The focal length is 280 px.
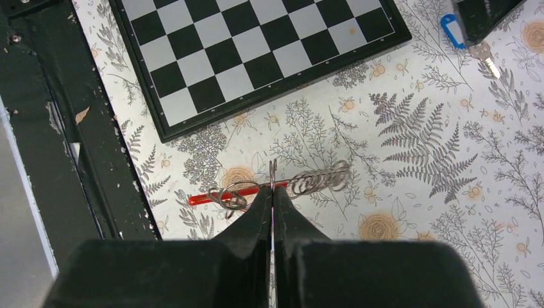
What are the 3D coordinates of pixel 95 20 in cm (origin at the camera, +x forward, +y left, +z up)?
(35.8, 23.3, 17.8)

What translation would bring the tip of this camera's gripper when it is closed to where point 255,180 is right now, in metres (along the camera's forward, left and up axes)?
(0.181, 0.023, -0.010)

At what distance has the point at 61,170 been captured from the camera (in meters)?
0.334

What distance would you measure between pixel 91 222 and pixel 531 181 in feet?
1.708

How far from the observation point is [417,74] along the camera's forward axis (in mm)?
339

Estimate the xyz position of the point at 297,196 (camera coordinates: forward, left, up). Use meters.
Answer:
(0.317, -0.026, -0.045)

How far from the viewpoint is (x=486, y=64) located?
33.8 centimetres

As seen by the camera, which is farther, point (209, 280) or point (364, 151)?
point (364, 151)

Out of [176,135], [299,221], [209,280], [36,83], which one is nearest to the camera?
[209,280]

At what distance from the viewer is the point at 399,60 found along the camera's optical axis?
13.46 inches

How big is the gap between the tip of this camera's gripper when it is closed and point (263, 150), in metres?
0.187

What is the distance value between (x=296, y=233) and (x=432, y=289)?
0.180 feet

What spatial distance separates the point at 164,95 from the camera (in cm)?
32.3

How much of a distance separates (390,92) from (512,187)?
0.180m

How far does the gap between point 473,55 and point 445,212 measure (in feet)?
0.647

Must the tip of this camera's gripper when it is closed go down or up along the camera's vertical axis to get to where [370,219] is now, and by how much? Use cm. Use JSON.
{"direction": "down", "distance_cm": 5.4}

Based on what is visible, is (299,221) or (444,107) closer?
(299,221)

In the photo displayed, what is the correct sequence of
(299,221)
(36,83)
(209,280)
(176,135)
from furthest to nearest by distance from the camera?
(36,83), (176,135), (299,221), (209,280)

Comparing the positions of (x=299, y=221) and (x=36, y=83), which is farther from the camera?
(x=36, y=83)

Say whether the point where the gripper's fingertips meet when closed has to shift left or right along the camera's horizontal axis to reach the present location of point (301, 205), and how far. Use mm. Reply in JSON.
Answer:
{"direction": "right", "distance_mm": 32}

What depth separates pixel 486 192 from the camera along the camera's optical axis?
0.322 metres

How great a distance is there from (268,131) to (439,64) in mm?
228

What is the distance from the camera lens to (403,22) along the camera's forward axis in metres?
0.324

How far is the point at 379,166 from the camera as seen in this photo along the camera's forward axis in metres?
0.328

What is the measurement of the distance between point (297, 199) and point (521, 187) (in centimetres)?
26.3

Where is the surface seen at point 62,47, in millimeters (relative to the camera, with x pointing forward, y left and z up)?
(355, 274, 142)

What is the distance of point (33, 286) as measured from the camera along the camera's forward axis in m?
0.321
